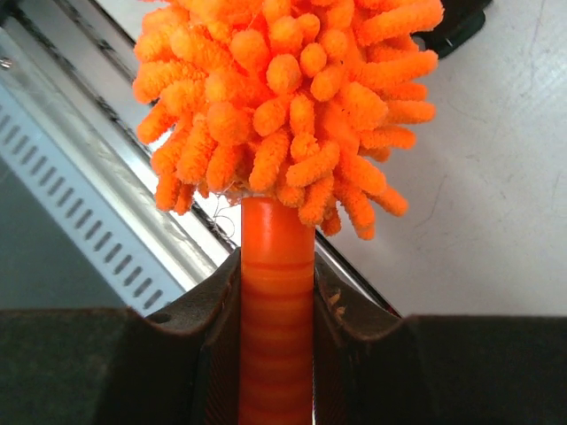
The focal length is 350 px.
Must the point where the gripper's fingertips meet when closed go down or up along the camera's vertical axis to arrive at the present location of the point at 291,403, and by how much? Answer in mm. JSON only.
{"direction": "down", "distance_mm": 41}

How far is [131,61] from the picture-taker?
0.805ft

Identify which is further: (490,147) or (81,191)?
(81,191)

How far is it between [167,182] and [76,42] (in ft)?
0.735

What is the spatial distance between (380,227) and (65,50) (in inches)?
10.11

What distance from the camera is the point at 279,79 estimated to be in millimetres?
88

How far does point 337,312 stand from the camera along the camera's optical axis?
8.3 cm

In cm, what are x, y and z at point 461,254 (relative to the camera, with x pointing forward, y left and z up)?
(20.9, -10.7, -2.3)

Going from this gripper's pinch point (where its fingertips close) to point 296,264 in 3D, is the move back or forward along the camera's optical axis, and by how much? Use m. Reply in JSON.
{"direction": "back", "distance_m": 0.040}

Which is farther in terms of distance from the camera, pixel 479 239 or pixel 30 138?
pixel 30 138

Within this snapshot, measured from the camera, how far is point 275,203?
108mm

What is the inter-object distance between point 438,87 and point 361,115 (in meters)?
0.145

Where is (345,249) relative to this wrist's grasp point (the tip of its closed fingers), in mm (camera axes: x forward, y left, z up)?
(71, -41, -3)

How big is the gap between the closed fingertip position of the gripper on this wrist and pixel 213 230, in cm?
9.9

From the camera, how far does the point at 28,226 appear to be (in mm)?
261

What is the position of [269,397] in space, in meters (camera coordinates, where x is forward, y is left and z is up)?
(0.107, 0.004, -0.056)

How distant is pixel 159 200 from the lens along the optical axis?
0.331 feet

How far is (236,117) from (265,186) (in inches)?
0.73

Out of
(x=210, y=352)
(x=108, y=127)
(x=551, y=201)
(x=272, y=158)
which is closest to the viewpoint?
(x=210, y=352)

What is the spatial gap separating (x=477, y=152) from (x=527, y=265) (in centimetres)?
7.2

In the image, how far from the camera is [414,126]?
21.1cm

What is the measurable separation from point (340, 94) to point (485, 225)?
0.157 m

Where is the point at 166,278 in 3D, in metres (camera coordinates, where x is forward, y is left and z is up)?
(0.243, 0.081, -0.043)

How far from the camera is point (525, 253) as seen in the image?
20.3cm

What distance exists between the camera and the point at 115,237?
24.8 cm

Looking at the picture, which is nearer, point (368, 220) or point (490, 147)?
point (368, 220)

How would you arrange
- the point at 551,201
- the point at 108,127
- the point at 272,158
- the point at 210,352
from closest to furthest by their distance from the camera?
1. the point at 210,352
2. the point at 272,158
3. the point at 551,201
4. the point at 108,127
